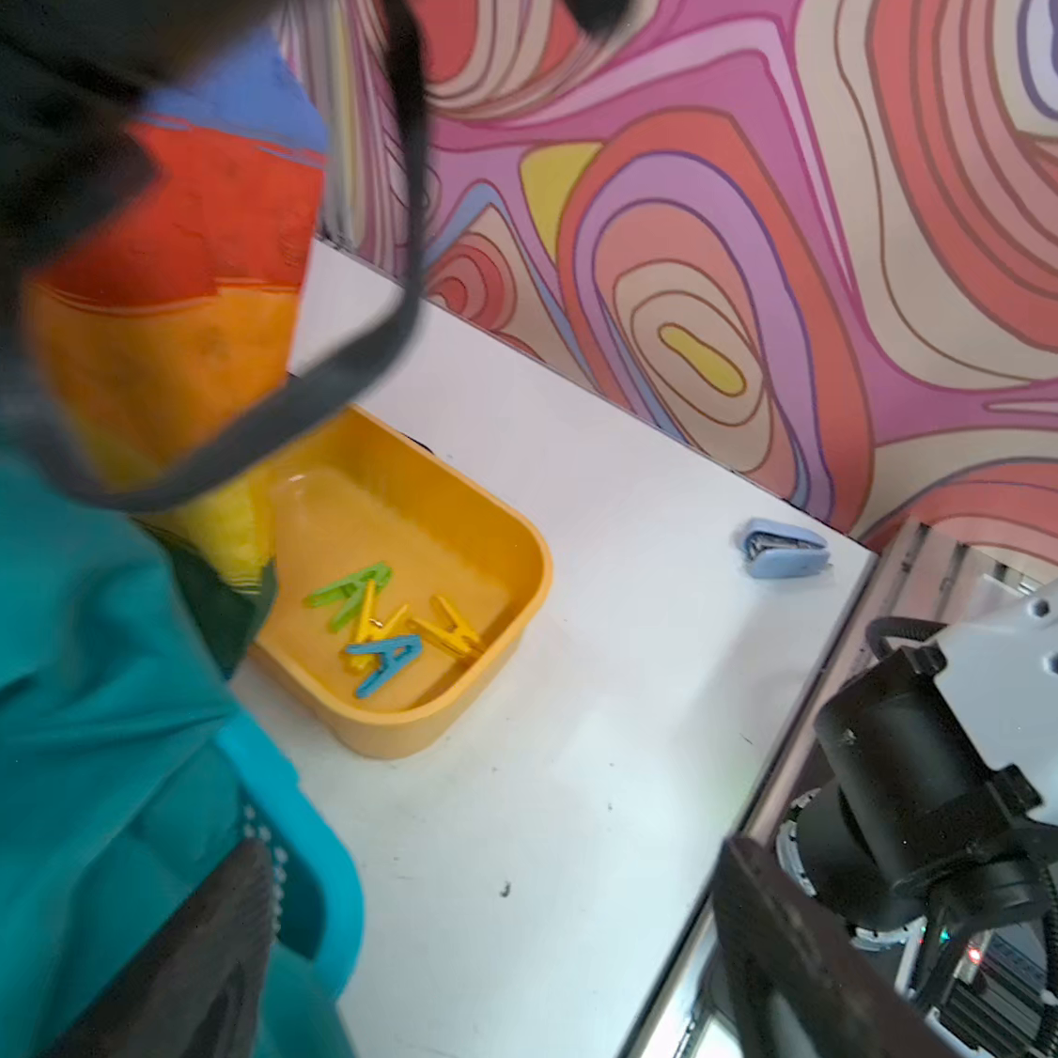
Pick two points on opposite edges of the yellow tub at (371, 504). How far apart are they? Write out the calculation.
Real span ~ 17.4 cm
Edges: (298, 696), (452, 470)
Span in the image = sqrt((452 - 298)**2 + (696 - 470)**2) = 273 px
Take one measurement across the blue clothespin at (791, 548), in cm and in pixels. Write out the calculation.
Real span ~ 6.6 cm
Edges: (741, 548), (828, 548)
Span in the image = 828 - 741 = 87 px
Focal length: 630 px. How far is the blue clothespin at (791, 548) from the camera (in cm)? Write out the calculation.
Distance = focal length * real span / span in the image = 630 * 6.6 / 87 = 47.8 cm
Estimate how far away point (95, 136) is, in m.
0.065
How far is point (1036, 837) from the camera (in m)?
0.220
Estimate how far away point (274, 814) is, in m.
0.234
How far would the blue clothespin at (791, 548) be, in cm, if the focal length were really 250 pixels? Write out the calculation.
Distance = focal length * real span / span in the image = 250 * 6.6 / 87 = 19.0 cm
